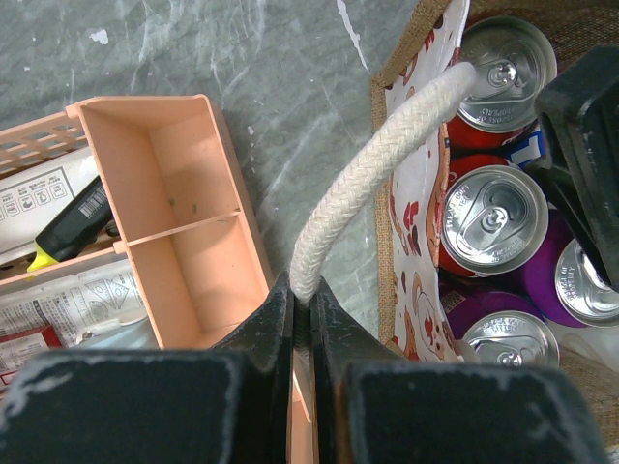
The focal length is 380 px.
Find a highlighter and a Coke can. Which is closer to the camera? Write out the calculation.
Highlighter: at (75, 227), depth: about 24.9 cm
Coke can: at (495, 217), depth: about 18.4 cm
Comparison: 18.4 < 24.9
Answer: Coke can
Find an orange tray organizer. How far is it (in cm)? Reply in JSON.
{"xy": [190, 241], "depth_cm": 27.8}
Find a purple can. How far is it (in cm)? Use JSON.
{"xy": [467, 302], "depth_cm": 20.5}
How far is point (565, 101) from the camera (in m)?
0.095
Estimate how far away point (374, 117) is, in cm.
29.0
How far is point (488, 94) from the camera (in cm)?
17.9
